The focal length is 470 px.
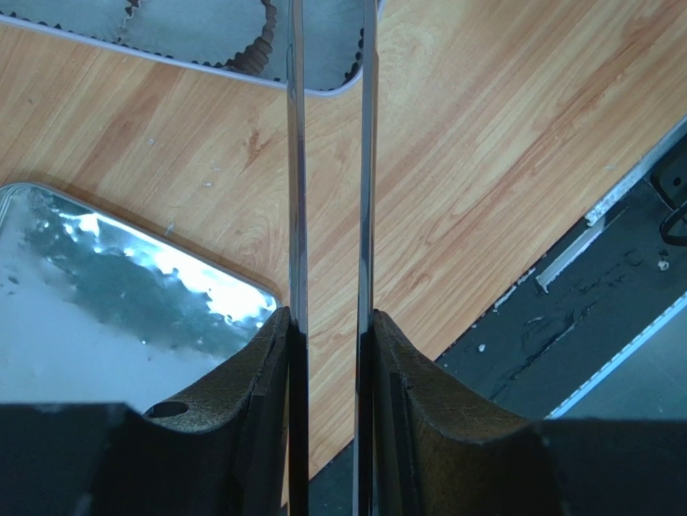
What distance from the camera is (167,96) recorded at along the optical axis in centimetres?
26.2

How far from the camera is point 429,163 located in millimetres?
300

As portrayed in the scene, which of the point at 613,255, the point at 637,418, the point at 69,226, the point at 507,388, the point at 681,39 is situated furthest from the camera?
the point at 637,418

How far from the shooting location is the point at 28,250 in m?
0.28

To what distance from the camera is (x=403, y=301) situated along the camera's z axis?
33.5cm

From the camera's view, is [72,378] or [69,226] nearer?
[69,226]

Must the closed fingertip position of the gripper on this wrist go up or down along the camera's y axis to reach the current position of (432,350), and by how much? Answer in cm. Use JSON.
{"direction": "down", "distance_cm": 5.0}

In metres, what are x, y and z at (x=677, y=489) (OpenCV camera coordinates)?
(0.022, 0.015, 0.031)

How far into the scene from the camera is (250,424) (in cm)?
6.6

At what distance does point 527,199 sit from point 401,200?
0.292 feet

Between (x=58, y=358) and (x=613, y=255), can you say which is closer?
(x=58, y=358)

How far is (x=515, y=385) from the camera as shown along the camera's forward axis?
37.4 centimetres

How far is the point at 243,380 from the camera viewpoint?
8.7 cm

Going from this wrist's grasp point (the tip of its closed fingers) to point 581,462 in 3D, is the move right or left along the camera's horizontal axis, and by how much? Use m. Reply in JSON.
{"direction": "right", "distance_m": 0.020}

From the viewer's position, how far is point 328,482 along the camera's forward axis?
386 millimetres

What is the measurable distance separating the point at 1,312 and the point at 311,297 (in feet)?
0.65

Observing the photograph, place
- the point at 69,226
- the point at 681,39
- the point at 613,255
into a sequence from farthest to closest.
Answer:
the point at 613,255 > the point at 681,39 > the point at 69,226

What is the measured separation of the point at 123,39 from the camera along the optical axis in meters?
0.22

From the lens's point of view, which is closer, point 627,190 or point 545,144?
point 545,144

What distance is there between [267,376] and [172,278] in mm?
231

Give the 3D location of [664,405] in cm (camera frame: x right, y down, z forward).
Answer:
(28.3, 13.0, 40.9)

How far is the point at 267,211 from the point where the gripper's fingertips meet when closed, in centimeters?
16.1

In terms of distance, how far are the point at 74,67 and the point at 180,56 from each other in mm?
70

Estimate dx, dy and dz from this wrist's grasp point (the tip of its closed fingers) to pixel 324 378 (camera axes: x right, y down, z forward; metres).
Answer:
(-0.011, 0.069, 0.199)

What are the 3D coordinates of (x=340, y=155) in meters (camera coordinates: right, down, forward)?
(-0.002, -0.064, 0.290)

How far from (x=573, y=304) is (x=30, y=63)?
38.7cm

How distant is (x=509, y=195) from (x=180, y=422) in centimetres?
29.4
